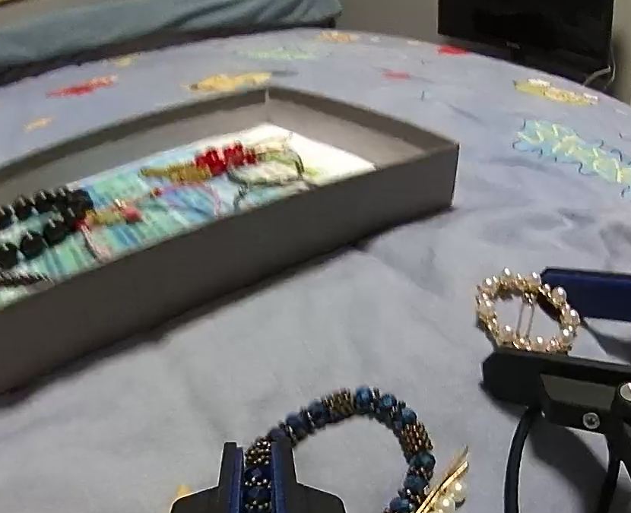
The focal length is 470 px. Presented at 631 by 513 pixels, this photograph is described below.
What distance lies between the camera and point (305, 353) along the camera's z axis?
0.503ft

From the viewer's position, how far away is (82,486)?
0.106 m

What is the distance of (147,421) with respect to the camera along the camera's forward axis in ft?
0.419

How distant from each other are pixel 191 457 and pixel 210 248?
0.255 feet

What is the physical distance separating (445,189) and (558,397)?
0.152m

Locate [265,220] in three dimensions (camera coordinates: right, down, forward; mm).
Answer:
(-19, -14, 179)

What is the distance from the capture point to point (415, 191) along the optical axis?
0.748 ft

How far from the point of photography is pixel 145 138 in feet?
1.050

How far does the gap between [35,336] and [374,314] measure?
0.121 m

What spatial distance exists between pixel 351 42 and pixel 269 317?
0.917 meters

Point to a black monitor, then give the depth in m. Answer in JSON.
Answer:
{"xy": [524, 1], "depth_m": 1.327}

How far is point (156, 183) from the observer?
289 millimetres

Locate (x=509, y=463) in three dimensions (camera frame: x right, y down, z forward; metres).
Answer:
(0.057, 0.055, 0.115)

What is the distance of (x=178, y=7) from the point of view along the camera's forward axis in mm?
1071

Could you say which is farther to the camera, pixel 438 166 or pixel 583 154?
pixel 583 154

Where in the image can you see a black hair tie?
(524, 510)

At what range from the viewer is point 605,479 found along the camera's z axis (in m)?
0.111

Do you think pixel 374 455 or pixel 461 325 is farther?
pixel 461 325
